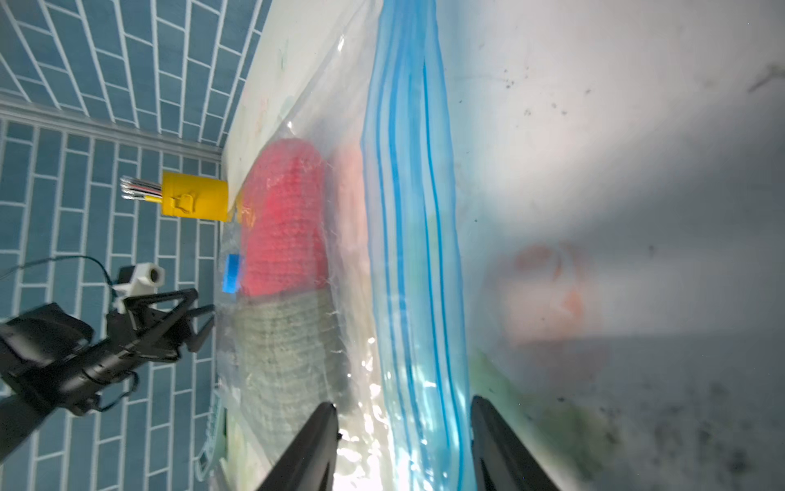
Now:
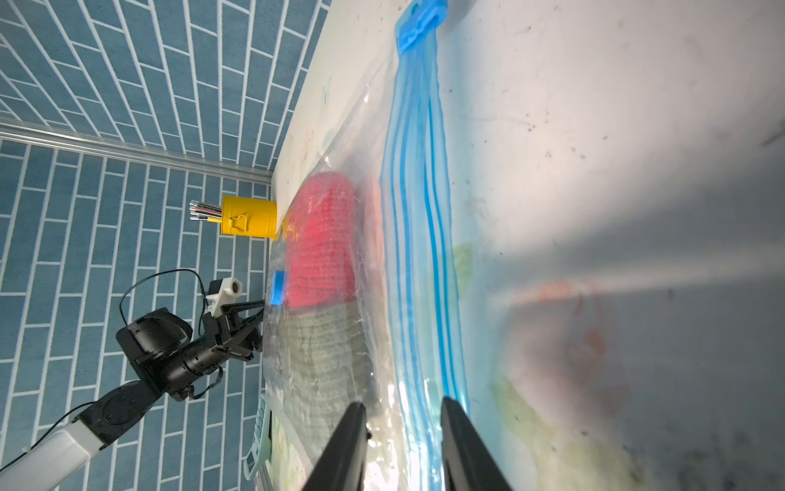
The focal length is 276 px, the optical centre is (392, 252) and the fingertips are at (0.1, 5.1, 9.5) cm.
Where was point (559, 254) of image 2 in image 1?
[537, 217]
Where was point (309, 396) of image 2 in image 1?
[271, 398]
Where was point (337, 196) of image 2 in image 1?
[304, 166]
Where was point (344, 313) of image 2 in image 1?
[314, 303]
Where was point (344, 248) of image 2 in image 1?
[313, 227]
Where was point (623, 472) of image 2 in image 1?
[599, 435]
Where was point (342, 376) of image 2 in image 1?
[311, 375]
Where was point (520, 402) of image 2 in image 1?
[495, 374]
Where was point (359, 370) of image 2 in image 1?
[331, 366]
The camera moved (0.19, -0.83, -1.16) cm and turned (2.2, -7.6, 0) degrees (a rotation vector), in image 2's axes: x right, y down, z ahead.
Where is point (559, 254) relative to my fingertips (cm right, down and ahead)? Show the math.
Same point in image 1: (537, 217)
Lens distortion: small, but non-square pixels can throw off triangulation
Estimated depth ≈ 9.9 cm
Right of the camera = (x − centre x) × depth ÷ focal length = (559 − 392) × 9.9 ÷ 276 = 6.0 cm
Down from the camera = (y − centre y) × depth ÷ focal length = (254 − 252) × 9.9 ÷ 276 = 0.1 cm
Offset = (right, down, depth) − fingertips = (6.0, 0.1, 9.9) − (0.1, 5.1, 9.5) = (5.9, -5.0, 0.4) cm
Between the fingers? no
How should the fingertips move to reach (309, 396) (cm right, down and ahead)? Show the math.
Same point in image 1: (271, 398)
Lens distortion: small
With the camera's turn undone = (271, 398) rotated by (-2.2, 7.6, 0) degrees = (310, 404)
Parallax in y = 404 − 396 = 8 px, too small to triangulate
Estimated depth ≈ 20.9 cm
Right of the camera ≈ -6.4 cm
Down from the camera ≈ 10.2 cm
Offset = (right, down, depth) − fingertips = (-6.4, 10.2, 20.9) − (0.1, 5.1, 9.5) = (-6.5, 5.1, 11.4) cm
Between the fingers? no
